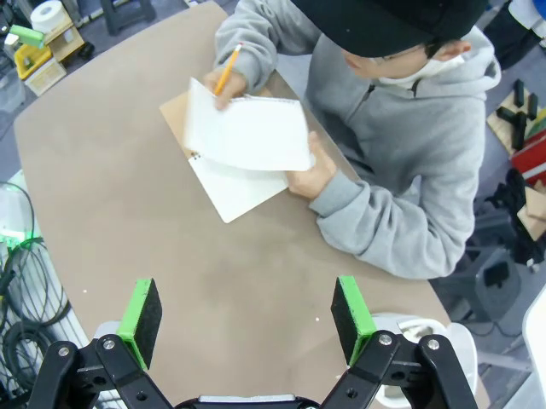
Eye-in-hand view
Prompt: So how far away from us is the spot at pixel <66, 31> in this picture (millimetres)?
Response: It's roughly 1352 millimetres from the lens.

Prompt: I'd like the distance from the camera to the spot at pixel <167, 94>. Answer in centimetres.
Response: It's 58.6 centimetres away.

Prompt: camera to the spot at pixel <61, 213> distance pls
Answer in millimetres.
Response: Depth: 518 millimetres.

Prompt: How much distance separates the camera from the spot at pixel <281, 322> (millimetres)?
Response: That's 503 millimetres.

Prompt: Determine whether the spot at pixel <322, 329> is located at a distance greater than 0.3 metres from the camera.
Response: yes

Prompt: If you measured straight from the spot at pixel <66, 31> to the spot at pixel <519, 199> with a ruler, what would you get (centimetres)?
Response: Straight line: 256.9 centimetres.

